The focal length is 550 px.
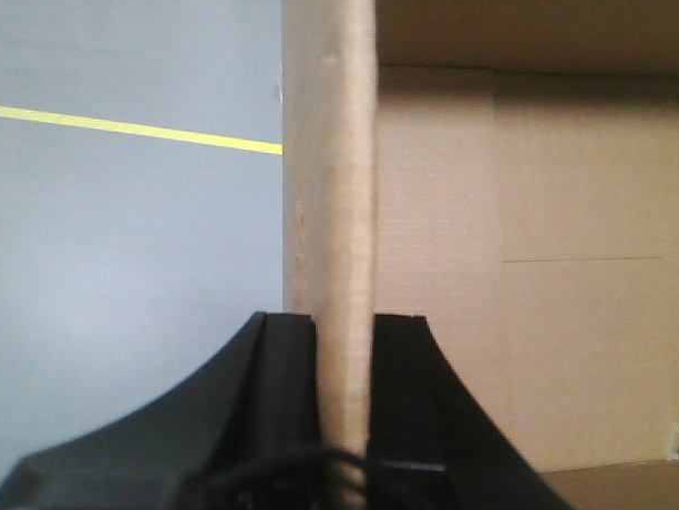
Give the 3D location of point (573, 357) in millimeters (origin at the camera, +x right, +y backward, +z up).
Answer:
(141, -341, -62)

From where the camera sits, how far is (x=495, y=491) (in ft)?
0.214

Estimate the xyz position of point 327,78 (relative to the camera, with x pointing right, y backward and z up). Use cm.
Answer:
(-0.2, -10.5, 3.4)

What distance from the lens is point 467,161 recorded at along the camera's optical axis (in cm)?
34.2

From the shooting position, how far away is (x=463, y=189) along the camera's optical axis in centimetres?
33.7

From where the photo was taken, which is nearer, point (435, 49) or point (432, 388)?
point (432, 388)

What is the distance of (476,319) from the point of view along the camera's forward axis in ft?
1.084

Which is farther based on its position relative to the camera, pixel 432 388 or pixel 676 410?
pixel 676 410

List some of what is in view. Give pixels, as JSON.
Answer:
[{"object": "grey floor", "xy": [131, 276]}]

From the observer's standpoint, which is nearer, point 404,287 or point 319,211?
point 319,211

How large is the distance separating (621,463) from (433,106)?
9.79 inches

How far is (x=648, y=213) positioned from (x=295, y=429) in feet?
1.180

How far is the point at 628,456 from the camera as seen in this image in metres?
0.350

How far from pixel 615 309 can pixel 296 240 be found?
0.272 m

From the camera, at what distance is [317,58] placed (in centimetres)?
11.3

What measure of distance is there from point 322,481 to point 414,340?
3.0 centimetres

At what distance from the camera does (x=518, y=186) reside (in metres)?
0.350

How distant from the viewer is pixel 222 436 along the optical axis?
7.0cm
